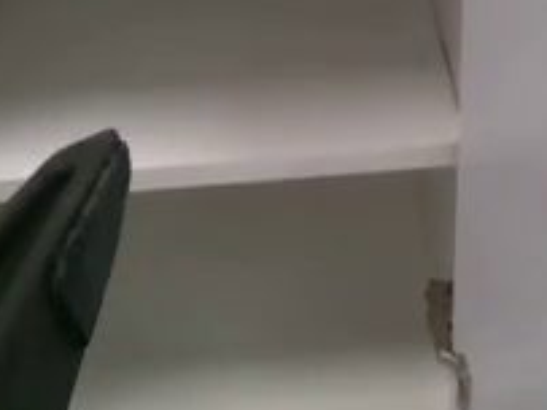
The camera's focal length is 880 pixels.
the point at (300, 298) observed depth - 74.4 centimeters.
farther object (the point at (216, 141) | the point at (365, 206)) - The point at (365, 206).
camera depth of the point at (44, 190) - 11.4 centimeters.
the point at (424, 327) distance from lens - 70.5 centimeters.
the point at (392, 314) distance from viewpoint - 71.9 centimeters.
